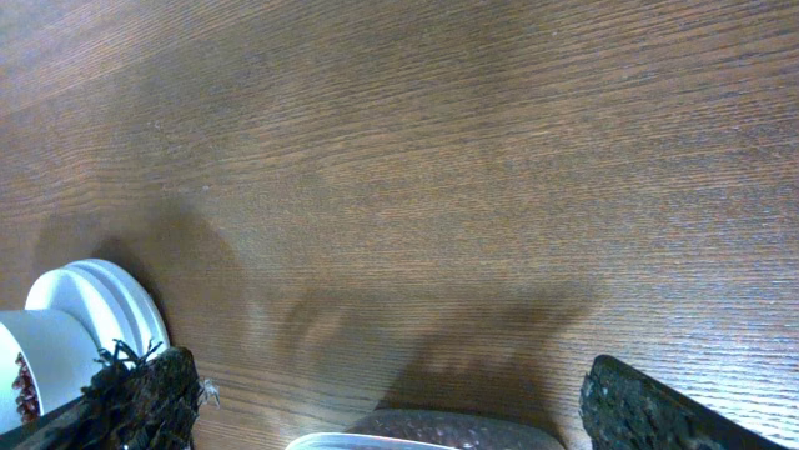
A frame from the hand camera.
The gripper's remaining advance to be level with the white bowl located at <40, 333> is fourteen centimetres.
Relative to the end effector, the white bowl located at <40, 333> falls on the left.
